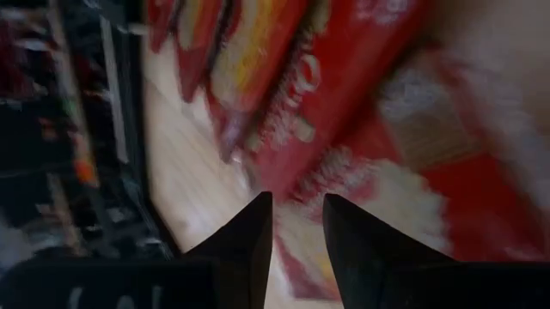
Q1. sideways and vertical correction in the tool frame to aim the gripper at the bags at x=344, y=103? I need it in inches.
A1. 0.6 in to the right; 1.5 in up

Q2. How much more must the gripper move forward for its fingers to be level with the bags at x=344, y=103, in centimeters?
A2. 0.6 cm

